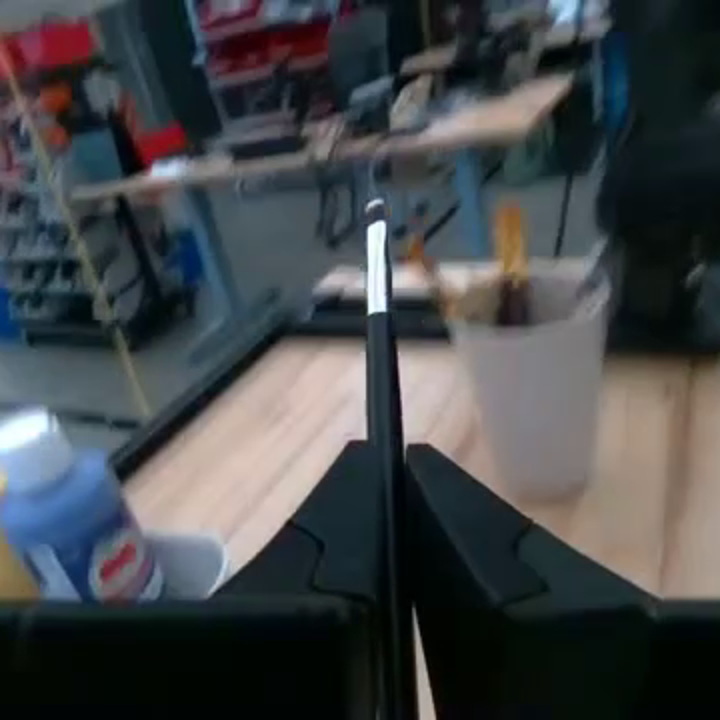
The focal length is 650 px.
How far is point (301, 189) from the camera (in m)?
4.97
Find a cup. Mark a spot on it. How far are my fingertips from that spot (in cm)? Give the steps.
Where the fingertips would meet: pixel (393, 479), depth: about 11.0 cm
Cup: pixel (535, 363), depth: about 33.9 cm
Forward = object depth - fingertip depth = 33.9 - 11.0 = 22.9 cm
Right of the fingertips: about 9.6 cm
Down from the fingertips: about -2.1 cm
Straight-line distance = sqrt(forward^2 + right^2 + down^2) = sqrt(22.9^2 + 9.6^2 + (-2.1)^2) = 24.9 cm
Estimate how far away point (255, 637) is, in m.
0.04
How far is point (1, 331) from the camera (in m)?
3.55
